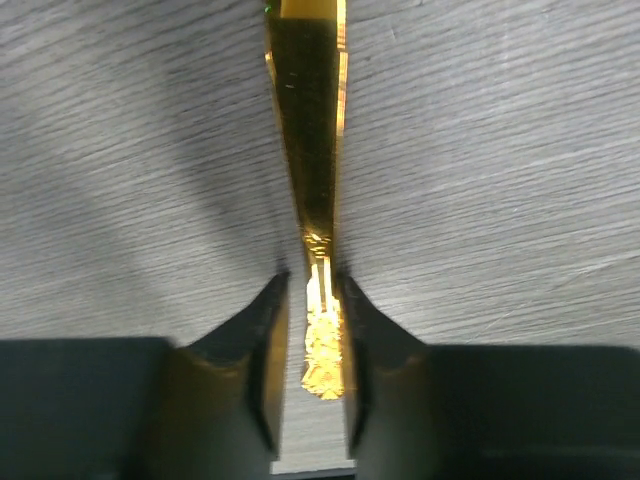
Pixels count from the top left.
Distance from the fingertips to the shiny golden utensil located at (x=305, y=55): 3.2 inches.
